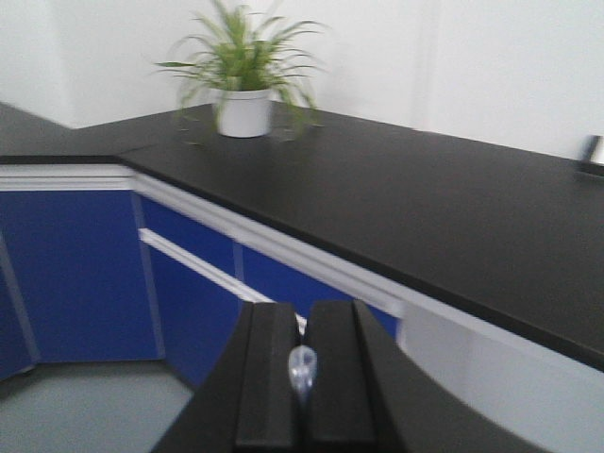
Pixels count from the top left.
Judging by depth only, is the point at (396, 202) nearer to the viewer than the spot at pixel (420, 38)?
Yep.
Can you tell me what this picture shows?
A dark gripper points toward a kitchen-like area with blue and white cabinet fronts, a long black countertop and a leafy green plant in a white pot.
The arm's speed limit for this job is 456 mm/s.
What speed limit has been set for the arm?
456 mm/s
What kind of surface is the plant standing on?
It stands on a smooth black countertop.
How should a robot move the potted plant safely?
Grip the pot, not the leaves.
